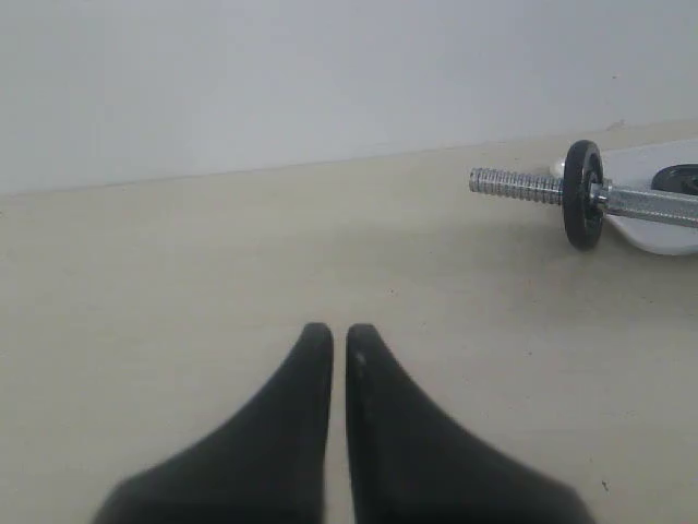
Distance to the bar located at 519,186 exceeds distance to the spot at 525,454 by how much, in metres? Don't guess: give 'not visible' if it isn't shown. 0.177m
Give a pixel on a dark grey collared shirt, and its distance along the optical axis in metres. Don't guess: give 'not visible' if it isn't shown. not visible
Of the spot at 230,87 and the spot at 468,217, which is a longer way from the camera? the spot at 230,87
